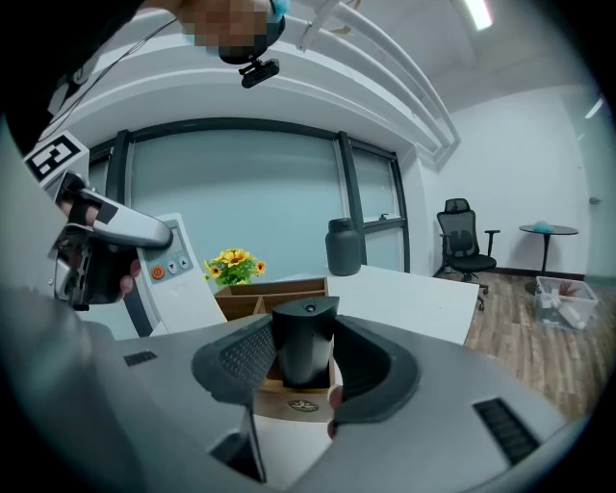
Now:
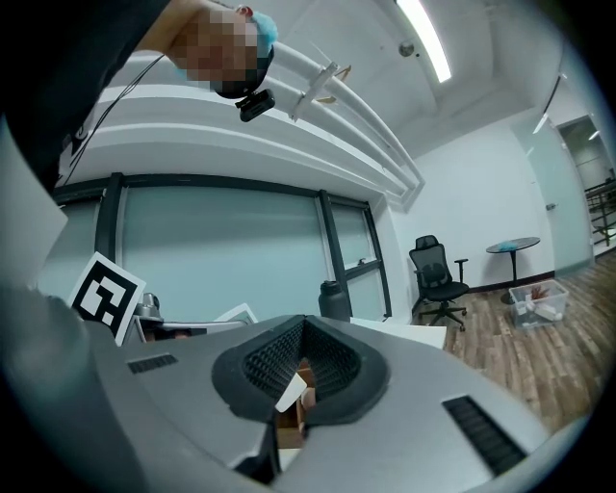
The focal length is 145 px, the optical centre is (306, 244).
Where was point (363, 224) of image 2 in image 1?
[388, 177]
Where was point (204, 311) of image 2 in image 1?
[211, 253]
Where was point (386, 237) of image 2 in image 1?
[413, 193]
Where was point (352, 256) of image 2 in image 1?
[373, 210]
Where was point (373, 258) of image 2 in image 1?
[397, 215]
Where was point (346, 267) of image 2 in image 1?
[366, 219]
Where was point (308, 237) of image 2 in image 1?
[324, 182]
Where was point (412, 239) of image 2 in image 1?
[442, 201]
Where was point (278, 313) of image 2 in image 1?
[287, 259]
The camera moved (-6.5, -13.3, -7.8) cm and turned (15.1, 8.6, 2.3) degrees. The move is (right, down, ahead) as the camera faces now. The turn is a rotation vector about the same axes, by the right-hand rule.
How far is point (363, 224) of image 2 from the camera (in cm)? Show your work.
Match in image 1: (388, 177)
Lens distortion: too large to triangulate
Estimated depth ≈ 191.7 cm
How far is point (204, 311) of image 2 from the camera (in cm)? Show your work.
Match in image 1: (211, 253)
Lens distortion: too large to triangulate
Estimated depth ≈ 73.7 cm
